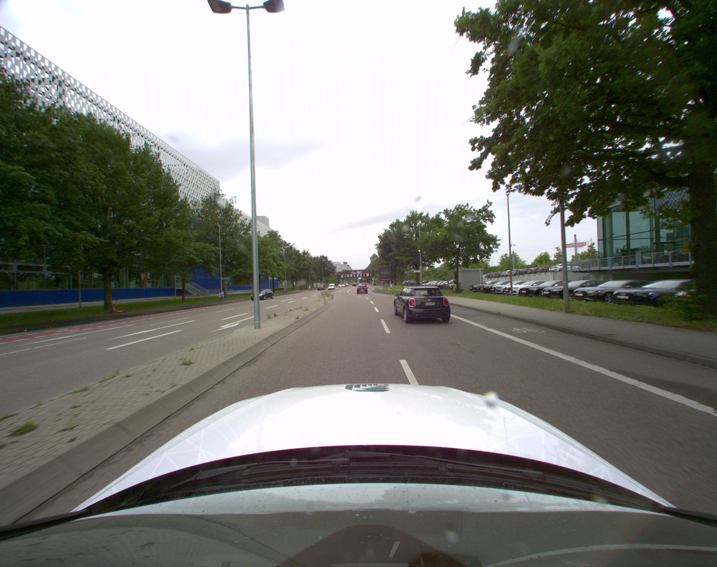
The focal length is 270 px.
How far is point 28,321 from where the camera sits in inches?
739

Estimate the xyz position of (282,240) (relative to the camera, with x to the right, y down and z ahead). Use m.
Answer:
(-19.95, -10.19, 66.26)

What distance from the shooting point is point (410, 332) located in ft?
26.3

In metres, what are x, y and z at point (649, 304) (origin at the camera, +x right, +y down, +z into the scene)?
(10.91, 0.86, 10.22)

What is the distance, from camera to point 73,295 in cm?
3426

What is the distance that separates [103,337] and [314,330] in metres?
8.25

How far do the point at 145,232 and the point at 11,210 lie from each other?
10934 millimetres

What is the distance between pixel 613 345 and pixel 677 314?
147 inches

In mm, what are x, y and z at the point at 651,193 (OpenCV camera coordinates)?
(12729, -3874, 11867)

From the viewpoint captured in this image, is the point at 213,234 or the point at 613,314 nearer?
the point at 613,314

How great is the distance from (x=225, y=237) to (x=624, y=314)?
47.5m

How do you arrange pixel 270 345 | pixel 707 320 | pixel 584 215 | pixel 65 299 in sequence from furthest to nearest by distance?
pixel 65 299 → pixel 584 215 → pixel 707 320 → pixel 270 345

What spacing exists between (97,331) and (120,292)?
124 feet

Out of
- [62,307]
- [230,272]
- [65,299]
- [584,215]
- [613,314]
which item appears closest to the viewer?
[613,314]

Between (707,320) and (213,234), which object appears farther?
(213,234)

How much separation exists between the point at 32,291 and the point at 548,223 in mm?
49261

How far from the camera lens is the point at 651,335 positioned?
21.0 feet

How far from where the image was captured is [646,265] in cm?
2509

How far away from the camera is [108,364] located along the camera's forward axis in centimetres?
564

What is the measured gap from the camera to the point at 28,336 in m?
12.4

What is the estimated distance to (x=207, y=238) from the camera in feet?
129

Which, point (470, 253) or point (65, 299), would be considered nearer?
point (470, 253)

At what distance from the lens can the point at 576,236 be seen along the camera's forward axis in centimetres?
4980
